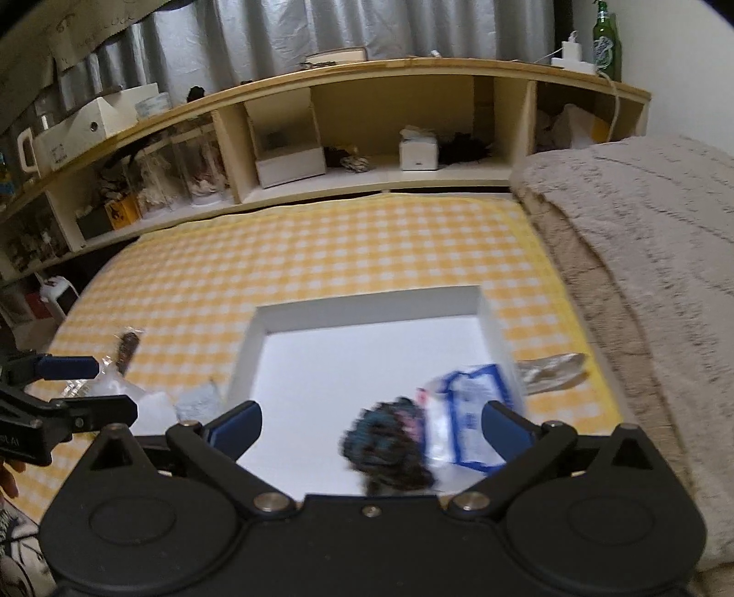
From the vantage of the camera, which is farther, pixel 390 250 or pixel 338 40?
pixel 338 40

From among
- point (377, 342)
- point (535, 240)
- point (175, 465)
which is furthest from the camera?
point (535, 240)

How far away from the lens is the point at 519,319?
0.46 metres

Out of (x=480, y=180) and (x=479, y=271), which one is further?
(x=480, y=180)

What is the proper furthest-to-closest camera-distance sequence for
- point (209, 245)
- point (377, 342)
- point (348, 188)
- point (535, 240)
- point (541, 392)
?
point (348, 188), point (209, 245), point (535, 240), point (377, 342), point (541, 392)

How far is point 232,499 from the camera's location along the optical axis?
0.06 meters

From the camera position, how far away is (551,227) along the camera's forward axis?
0.53 m

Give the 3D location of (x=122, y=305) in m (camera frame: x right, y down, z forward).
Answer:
(-0.517, -0.026, 0.559)

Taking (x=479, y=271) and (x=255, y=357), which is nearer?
(x=255, y=357)

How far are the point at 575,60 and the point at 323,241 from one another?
2.408ft

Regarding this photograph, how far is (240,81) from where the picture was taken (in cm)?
79.2

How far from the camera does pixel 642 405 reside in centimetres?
31.2

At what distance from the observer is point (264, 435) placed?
368mm

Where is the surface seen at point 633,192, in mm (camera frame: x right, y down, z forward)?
(362, -177, 352)

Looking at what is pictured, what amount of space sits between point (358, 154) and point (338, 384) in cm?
71.2

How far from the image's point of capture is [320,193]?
0.76 m

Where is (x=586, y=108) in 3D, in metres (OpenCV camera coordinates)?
(0.638, -0.634, 0.738)

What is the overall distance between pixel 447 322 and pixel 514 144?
0.56 metres

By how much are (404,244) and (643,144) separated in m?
0.48

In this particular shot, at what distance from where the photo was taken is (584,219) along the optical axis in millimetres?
425

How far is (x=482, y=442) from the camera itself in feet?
0.95

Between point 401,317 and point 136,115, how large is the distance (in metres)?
0.89

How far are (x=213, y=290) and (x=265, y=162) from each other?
394 mm
